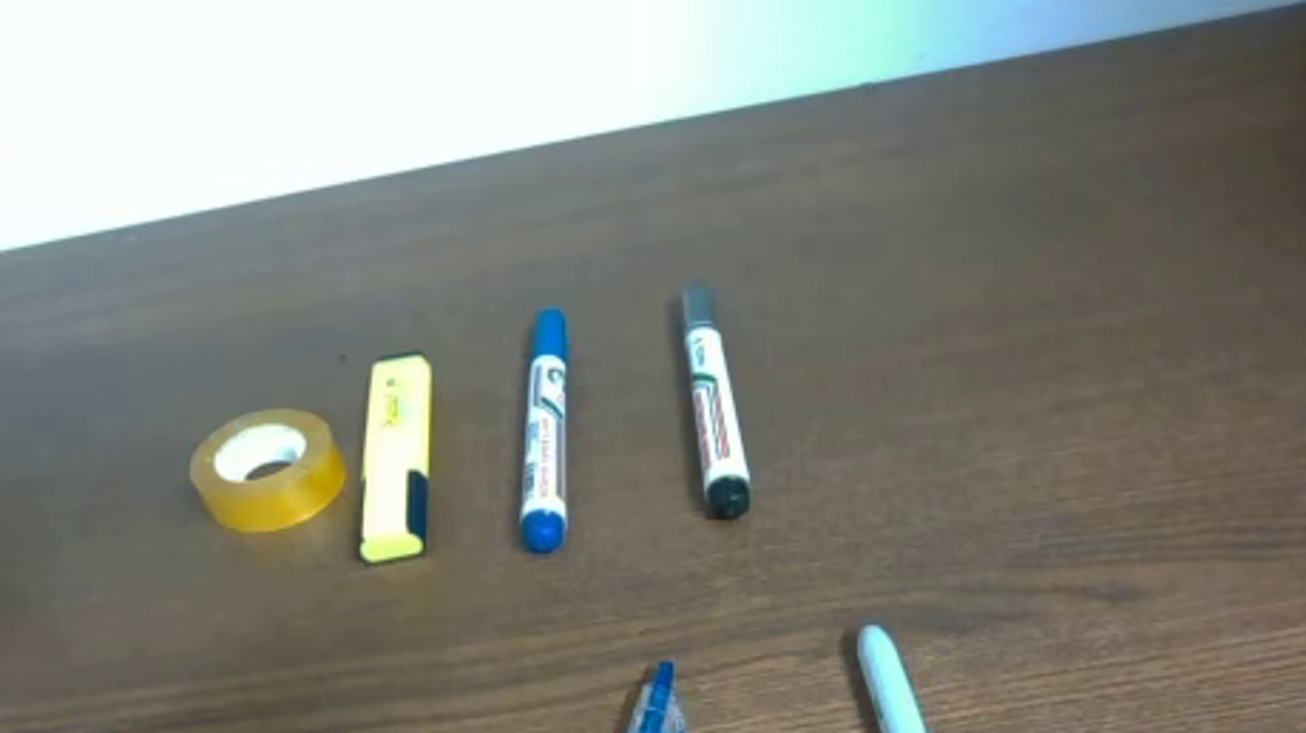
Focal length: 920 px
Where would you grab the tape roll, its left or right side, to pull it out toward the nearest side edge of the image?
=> Left.
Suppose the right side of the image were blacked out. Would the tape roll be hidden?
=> No.
